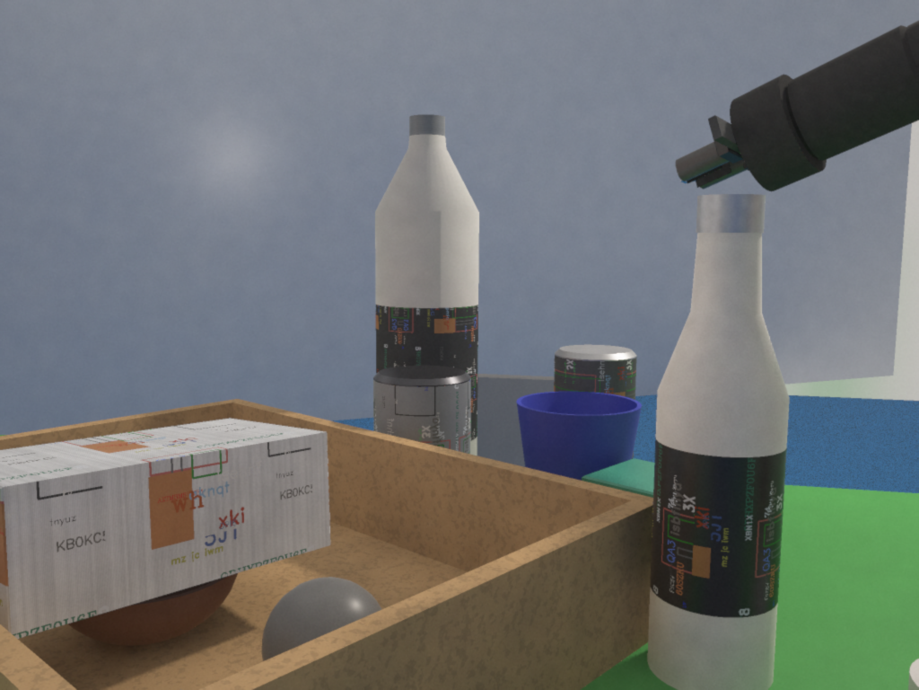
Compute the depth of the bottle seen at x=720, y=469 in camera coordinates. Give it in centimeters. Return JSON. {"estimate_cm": 37.0}
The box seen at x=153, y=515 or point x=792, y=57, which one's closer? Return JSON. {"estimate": "box seen at x=153, y=515"}
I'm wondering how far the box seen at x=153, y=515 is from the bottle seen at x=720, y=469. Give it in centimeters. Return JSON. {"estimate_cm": 25.9}
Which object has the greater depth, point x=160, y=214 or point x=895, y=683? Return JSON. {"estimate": "point x=160, y=214"}
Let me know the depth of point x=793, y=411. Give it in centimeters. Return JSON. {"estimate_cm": 429.7}
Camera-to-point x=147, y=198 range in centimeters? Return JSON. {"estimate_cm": 356.6}
